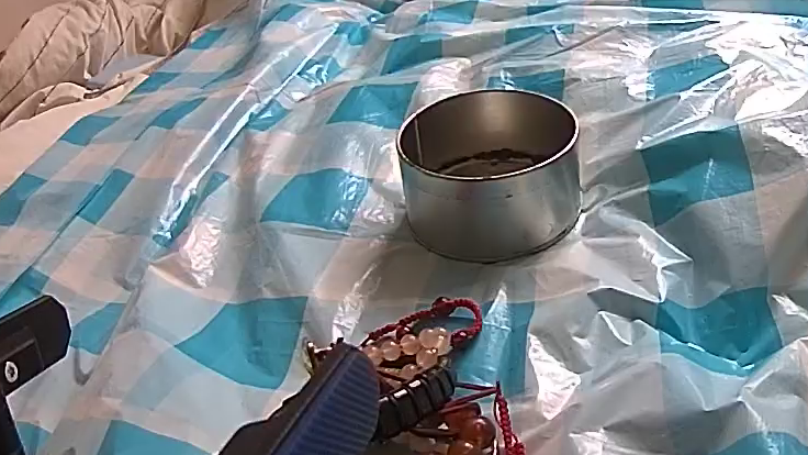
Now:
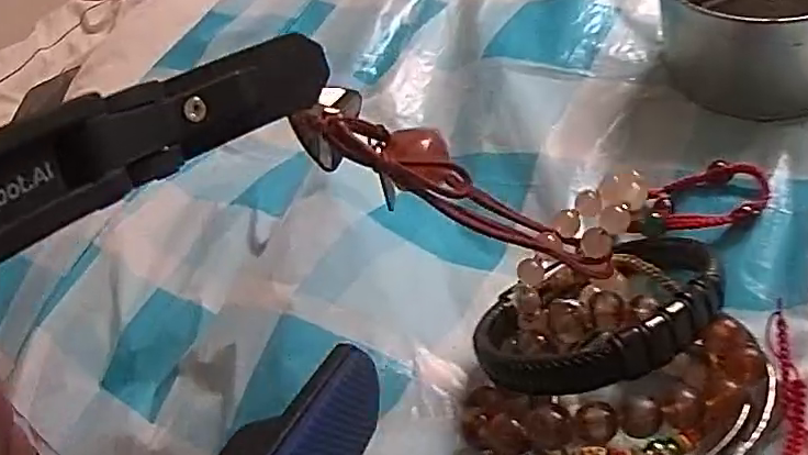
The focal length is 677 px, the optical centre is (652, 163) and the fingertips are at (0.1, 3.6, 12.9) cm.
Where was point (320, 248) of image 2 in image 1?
[138, 371]
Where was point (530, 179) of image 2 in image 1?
[302, 317]
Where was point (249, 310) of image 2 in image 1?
[83, 422]
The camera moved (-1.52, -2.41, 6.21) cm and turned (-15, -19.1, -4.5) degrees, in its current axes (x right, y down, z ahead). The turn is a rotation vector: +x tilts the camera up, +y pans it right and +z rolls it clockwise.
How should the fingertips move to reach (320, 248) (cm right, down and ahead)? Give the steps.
In image 1: (138, 371)
Lens distortion: too large to triangulate
Depth ≈ 22.0 cm
Right of the camera ≈ -11.9 cm
Down from the camera ≈ 3.0 cm
From the fingertips = (right, down, depth) - fingertips = (-11.9, 3.0, 22.0) - (0.1, 3.6, 12.9) = (-12.0, -0.6, 9.1) cm
If I closed now, would that point be between the fingertips? no
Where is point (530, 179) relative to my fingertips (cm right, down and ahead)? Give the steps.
In image 1: (302, 317)
Lens distortion: too large to triangulate
Depth ≈ 26.4 cm
Right of the camera = (x - centre x) * depth / focal length = (530 - 652) * 26.4 / 677 = -4.8 cm
Down from the camera = (y - centre y) * depth / focal length = (179 - 163) * 26.4 / 677 = 0.6 cm
From the fingertips = (right, down, depth) - fingertips = (-4.8, 0.6, 26.4) - (0.1, 3.6, 12.9) = (-4.9, -3.0, 13.5) cm
If I closed now, would that point be between the fingertips? no
